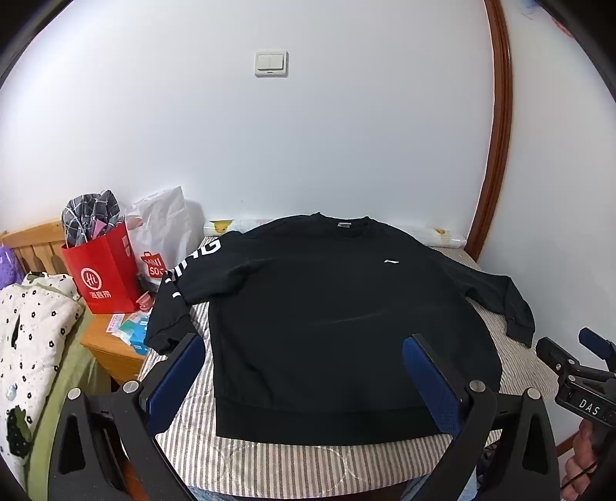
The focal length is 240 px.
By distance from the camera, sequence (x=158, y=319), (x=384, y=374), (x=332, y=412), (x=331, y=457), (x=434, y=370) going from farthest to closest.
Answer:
1. (x=158, y=319)
2. (x=384, y=374)
3. (x=332, y=412)
4. (x=331, y=457)
5. (x=434, y=370)

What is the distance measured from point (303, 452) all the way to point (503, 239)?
3.051 ft

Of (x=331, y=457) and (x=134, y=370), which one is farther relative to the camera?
(x=134, y=370)

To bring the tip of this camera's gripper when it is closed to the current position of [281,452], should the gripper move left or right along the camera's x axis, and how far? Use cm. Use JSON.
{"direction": "left", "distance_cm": 2.9}

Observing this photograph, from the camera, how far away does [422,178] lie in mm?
656

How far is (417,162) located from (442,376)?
738 millimetres

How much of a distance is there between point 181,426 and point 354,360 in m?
0.287

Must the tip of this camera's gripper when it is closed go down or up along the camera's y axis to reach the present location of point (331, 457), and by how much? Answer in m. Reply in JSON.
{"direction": "down", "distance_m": 0.201}

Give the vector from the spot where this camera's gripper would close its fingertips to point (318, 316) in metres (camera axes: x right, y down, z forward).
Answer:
(0.026, 0.054, 0.304)

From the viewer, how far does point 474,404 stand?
0.051 metres

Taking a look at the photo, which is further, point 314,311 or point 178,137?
point 178,137

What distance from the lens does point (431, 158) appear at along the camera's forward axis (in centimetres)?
61.9

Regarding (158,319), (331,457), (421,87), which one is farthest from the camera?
(421,87)

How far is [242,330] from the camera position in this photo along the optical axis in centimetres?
39.6

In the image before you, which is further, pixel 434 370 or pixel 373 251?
pixel 373 251

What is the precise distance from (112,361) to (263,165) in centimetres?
75.9

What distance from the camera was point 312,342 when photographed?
0.388m

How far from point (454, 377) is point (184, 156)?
76.3cm

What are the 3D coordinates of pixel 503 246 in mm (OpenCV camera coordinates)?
(754, -85, 662)

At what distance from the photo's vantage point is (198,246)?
689 mm

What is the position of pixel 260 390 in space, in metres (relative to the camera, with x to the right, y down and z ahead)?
(-0.063, 0.175, 0.305)

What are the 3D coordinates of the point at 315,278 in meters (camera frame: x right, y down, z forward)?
(0.025, 0.022, 0.527)

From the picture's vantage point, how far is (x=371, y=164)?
63.9 centimetres

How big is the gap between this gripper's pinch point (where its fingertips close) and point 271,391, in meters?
0.231

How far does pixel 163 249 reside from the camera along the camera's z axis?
0.599m

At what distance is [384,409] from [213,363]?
0.884ft

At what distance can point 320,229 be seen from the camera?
68.1 centimetres
